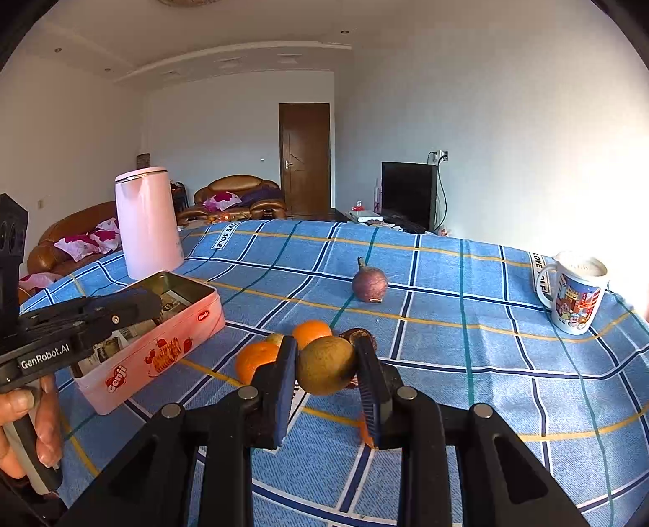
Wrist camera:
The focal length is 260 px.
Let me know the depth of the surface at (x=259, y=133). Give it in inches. 152.3
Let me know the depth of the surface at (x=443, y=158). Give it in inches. 59.4
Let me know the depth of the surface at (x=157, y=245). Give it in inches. 16.8
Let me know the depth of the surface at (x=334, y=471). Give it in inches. 5.1
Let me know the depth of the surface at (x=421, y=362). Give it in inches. 8.9
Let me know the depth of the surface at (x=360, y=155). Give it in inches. 121.5
